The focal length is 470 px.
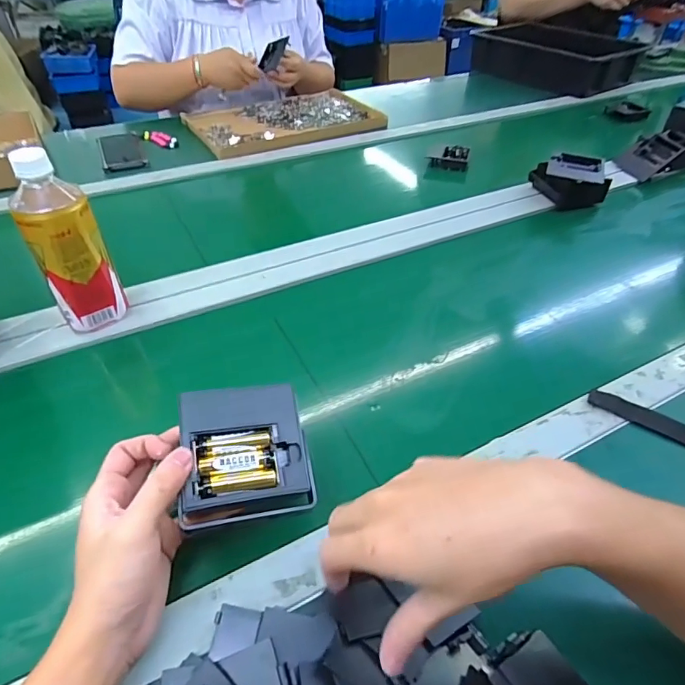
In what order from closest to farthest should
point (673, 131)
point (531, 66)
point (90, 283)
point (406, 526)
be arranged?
point (406, 526) < point (90, 283) < point (673, 131) < point (531, 66)

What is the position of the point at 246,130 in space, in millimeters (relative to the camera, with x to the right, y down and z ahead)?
(-206, -452, 994)

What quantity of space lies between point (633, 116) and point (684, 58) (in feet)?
1.527

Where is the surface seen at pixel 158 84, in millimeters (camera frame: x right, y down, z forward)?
(-416, -583, 1052)

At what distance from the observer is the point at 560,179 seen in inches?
28.03

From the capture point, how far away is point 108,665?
25.0 cm

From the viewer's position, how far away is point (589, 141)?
46.02 inches

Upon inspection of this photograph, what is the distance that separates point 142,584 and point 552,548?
0.731 feet

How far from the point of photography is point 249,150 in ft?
2.938

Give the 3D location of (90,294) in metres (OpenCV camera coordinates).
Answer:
(-0.264, -0.050, 0.486)

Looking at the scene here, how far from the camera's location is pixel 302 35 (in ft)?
3.952

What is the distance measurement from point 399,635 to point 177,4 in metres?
1.259

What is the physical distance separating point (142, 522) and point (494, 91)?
4.851ft

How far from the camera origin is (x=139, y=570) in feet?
0.872

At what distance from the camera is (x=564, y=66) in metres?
1.208

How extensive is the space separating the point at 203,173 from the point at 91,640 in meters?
0.772

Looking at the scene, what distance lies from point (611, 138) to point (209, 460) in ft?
4.220

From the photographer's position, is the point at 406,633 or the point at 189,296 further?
the point at 189,296

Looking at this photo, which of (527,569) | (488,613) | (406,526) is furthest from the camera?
(488,613)

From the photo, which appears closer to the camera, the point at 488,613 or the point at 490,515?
the point at 490,515

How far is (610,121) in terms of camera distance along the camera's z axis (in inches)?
44.73

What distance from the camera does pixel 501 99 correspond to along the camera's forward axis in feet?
4.446
